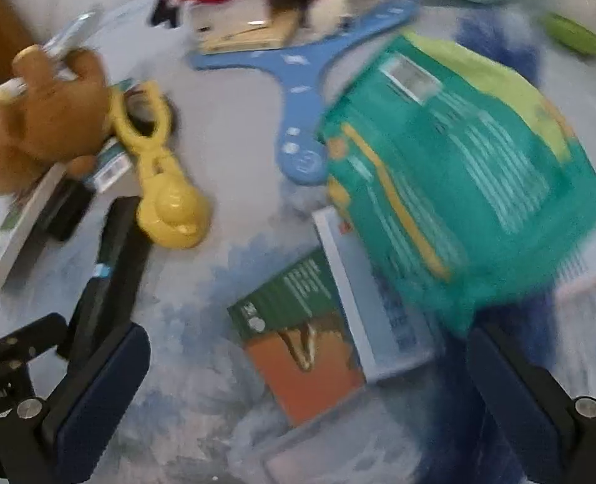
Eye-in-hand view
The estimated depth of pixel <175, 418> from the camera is 221 millimetres.
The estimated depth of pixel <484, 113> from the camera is 142 millimetres.
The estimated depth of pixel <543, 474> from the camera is 59 millimetres.
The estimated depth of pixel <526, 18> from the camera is 300 millimetres.
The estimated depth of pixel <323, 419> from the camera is 200 millimetres.
